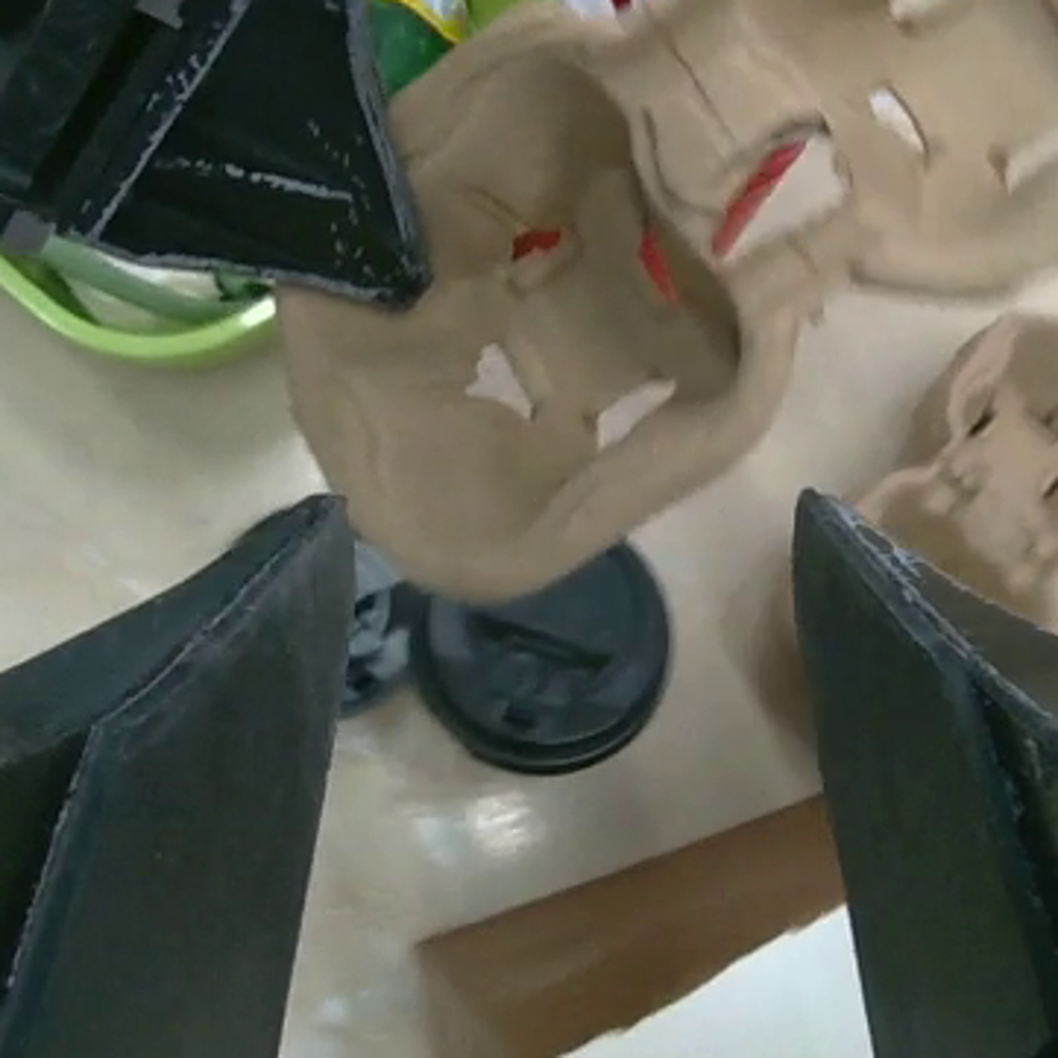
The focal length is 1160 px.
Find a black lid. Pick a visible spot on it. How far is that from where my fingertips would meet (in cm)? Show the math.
Where the fingertips would meet: pixel (572, 517), depth ≈ 14.9 cm
Black lid: pixel (543, 681), depth ≈ 37.1 cm
Forward = object depth − fingertip depth = 37.1 − 14.9 = 22.2 cm
Right of the fingertips ≈ -1.1 cm
Down from the fingertips ≈ 7.9 cm
Distance = √(forward² + right² + down²) = √(22.2² + (-1.1)² + 7.9²) = 23.6 cm
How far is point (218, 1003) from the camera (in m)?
0.093
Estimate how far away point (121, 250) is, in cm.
21.4
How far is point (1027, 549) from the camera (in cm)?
49.1
